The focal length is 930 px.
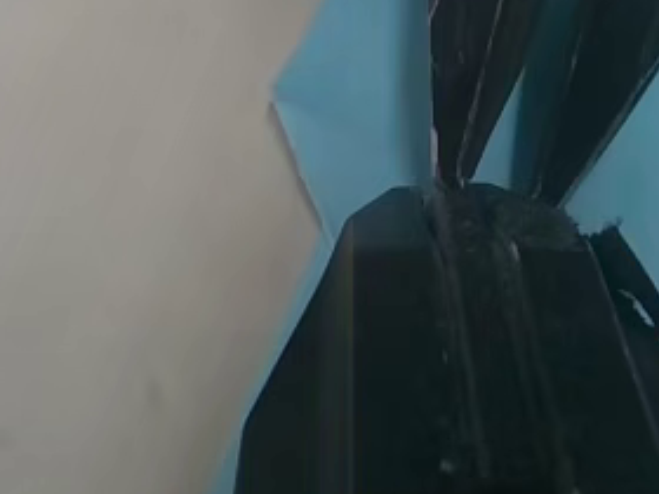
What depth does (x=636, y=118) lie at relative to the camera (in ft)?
0.344

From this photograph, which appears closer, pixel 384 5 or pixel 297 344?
pixel 297 344

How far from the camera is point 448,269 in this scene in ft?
0.234

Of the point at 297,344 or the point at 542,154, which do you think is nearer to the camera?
the point at 297,344

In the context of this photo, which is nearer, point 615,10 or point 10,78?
point 615,10

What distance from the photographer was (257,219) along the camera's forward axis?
111 mm

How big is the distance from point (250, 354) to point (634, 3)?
0.183ft

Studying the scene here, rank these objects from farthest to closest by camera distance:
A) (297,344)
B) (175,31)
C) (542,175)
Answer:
(175,31) → (542,175) → (297,344)

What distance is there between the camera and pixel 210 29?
0.409 feet

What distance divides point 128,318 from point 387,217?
0.038 meters

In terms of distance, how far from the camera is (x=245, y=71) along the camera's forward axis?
0.120m

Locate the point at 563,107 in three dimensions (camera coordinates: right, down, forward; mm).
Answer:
(25, -15, 98)

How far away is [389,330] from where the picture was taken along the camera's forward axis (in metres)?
0.066

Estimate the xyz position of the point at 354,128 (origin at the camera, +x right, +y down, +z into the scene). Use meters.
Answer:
(0.003, -0.015, 0.113)

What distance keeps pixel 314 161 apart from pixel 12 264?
0.125 ft

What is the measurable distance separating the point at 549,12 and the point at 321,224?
36mm

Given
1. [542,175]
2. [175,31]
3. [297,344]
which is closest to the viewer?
[297,344]

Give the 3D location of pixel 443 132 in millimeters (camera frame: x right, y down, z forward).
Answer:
(13, -13, 105)

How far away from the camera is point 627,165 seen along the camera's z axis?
10.3 cm

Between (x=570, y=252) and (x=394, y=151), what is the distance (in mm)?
39

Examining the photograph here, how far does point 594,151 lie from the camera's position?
9.9 cm

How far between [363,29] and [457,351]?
0.215 feet

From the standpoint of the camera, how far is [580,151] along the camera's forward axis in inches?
3.87
